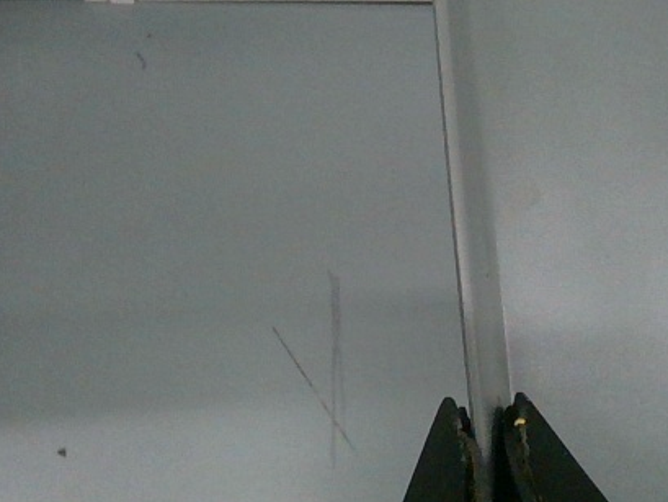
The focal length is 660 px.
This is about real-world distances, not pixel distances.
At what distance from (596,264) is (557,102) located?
3.2 cm

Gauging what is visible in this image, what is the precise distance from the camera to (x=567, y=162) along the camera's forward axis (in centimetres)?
11.5

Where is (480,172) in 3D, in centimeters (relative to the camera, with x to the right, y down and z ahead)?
(2.7, -1.4, 11.7)

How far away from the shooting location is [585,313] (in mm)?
104

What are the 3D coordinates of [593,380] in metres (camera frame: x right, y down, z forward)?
(0.042, 0.021, 0.101)

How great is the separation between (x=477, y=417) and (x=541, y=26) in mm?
77

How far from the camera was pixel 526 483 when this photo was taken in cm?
7.5

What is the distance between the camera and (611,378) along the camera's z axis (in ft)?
0.330

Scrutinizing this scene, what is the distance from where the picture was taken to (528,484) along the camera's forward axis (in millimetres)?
75

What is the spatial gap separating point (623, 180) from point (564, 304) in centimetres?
2.7

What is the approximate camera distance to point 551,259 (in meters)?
0.109

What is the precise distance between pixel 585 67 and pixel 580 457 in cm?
7.1

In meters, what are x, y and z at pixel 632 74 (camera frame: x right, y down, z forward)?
(0.057, -0.034, 0.120)

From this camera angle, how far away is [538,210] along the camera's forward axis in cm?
11.3

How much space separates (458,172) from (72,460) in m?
0.916

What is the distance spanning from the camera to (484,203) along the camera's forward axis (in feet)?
0.378

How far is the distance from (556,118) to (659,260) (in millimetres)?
32

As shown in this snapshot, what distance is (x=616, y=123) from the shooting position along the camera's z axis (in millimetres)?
117
